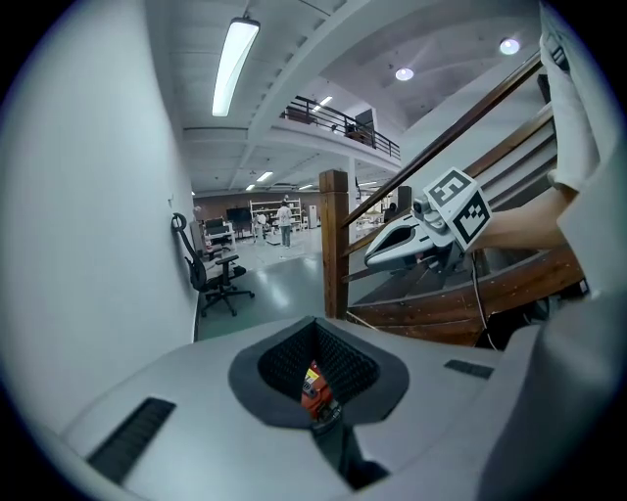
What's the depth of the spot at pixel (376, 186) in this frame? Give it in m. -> 5.36 metres.
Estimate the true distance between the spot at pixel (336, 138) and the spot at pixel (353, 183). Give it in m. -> 1.23 metres.
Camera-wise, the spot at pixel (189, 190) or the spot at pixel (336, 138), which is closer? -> The spot at pixel (189, 190).
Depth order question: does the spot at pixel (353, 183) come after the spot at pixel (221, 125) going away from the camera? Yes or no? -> Yes.
